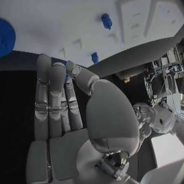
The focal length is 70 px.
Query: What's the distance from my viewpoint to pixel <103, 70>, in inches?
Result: 16.8
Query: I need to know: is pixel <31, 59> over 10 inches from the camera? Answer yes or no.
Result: No
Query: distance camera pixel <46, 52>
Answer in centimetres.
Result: 10.9
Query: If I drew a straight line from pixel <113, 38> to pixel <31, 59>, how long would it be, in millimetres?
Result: 206
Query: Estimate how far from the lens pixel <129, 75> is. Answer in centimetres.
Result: 117.0
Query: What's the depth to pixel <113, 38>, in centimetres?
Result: 13.5
